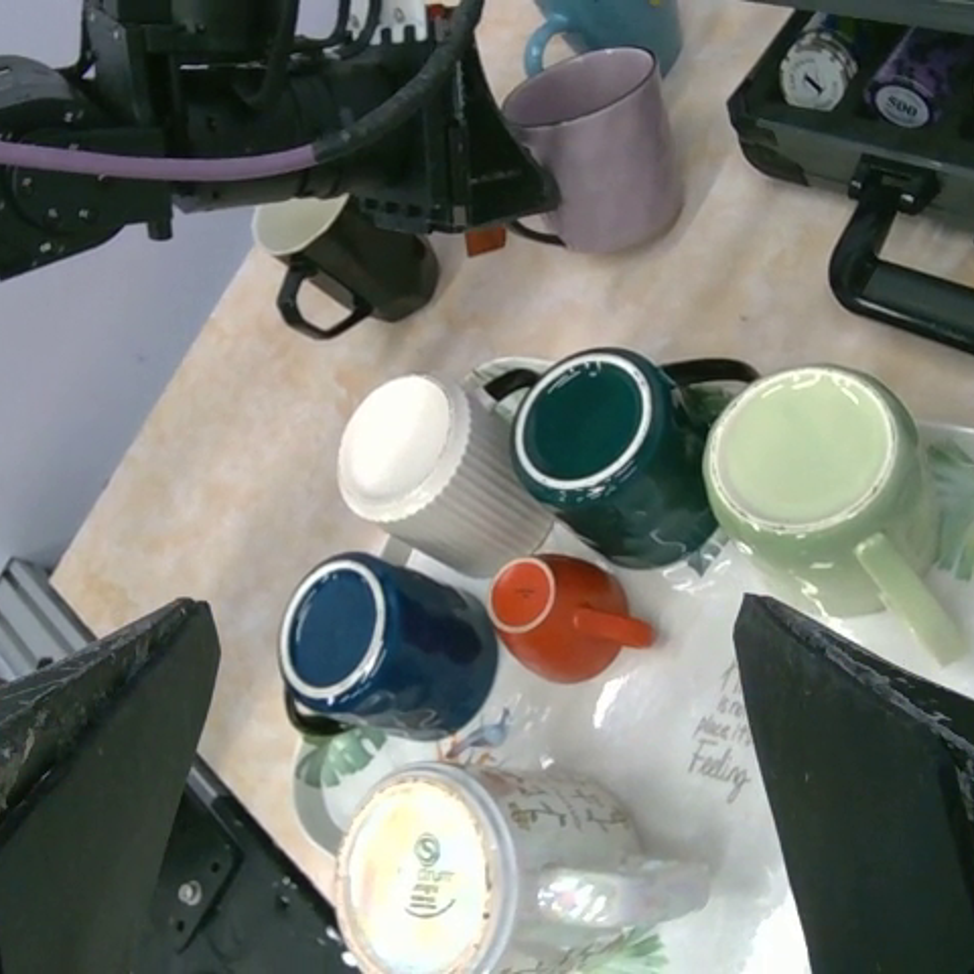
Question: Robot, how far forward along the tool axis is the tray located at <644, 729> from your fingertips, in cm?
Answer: Ignoring sideways offset, the tray located at <644, 729> is ahead of the fingertips along the approach axis by 10.6 cm.

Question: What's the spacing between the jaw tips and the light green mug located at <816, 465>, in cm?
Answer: The light green mug located at <816, 465> sits 22.9 cm from the gripper's fingertips.

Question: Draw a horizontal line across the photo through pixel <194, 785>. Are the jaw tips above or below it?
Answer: In the photo, the jaw tips are above pixel <194, 785>.

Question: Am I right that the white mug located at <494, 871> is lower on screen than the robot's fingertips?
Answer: Yes.

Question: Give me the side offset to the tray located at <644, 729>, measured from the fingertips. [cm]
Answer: In the left-right direction, the tray located at <644, 729> is displaced from the claw by 7.5 cm right.

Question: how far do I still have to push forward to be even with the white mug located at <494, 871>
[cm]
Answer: Along the tool axis, the white mug located at <494, 871> sits beyond the tool tip by 1.8 cm.

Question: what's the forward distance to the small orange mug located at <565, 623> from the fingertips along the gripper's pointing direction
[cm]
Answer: The approach-axis offset between the TCP and the small orange mug located at <565, 623> is 14.1 cm.

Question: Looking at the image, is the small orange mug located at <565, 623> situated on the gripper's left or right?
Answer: The small orange mug located at <565, 623> is positioned to the gripper's right.

